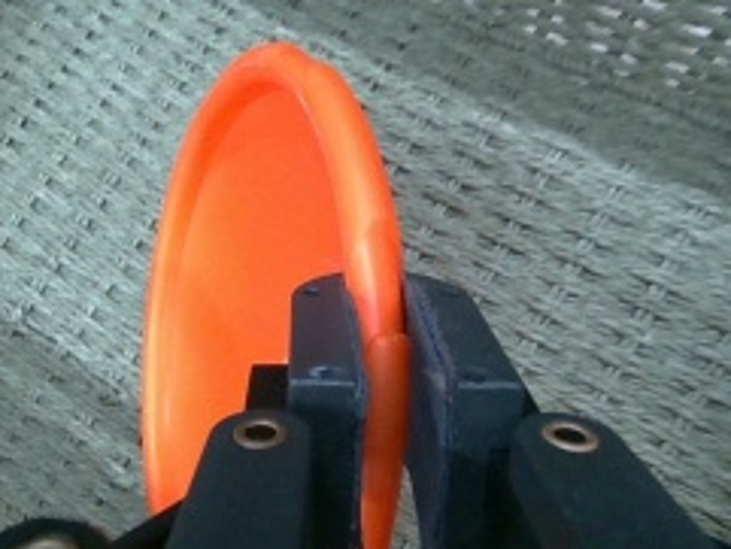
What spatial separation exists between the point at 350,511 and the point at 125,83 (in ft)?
0.831

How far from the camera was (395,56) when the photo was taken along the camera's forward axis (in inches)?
10.57

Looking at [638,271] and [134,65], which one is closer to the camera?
[638,271]

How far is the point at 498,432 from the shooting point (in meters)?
0.075

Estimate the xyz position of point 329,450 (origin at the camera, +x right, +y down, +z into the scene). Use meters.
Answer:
(-0.004, 0.020, 0.076)

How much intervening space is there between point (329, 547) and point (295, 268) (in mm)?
112

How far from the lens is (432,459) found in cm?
7.9

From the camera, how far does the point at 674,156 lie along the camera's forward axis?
24.5 cm

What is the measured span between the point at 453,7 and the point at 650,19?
0.245ft

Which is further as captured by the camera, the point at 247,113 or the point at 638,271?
the point at 638,271

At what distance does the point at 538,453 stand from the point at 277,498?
1.04 inches

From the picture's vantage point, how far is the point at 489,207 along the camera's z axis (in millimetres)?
247

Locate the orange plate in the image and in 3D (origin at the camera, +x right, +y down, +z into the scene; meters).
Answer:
(253,265), at (-0.032, -0.003, 0.189)

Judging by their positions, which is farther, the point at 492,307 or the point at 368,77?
the point at 368,77

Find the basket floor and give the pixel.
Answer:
(605, 265)

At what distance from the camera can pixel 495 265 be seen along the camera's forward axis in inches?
9.48

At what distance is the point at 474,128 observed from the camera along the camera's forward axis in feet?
0.843

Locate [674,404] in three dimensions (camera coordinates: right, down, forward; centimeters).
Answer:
(9.9, 4.2, 22.1)

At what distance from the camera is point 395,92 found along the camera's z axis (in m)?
0.265
